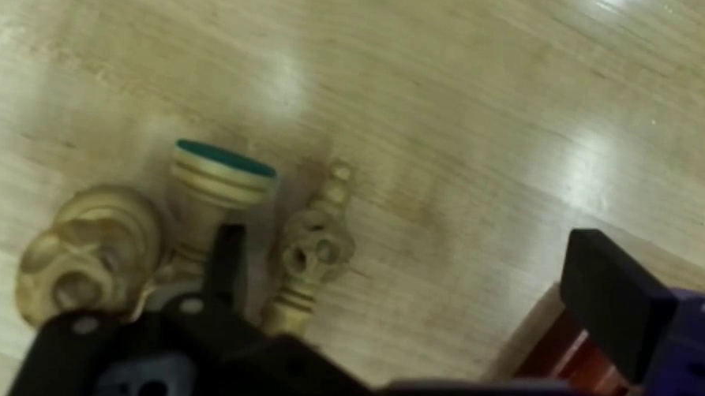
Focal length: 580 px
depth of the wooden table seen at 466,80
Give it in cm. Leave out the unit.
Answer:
19
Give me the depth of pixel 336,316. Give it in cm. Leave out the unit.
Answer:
18
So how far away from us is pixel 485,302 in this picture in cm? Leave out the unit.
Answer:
19
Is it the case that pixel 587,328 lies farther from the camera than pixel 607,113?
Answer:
Nope.
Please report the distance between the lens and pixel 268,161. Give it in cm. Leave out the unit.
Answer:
17
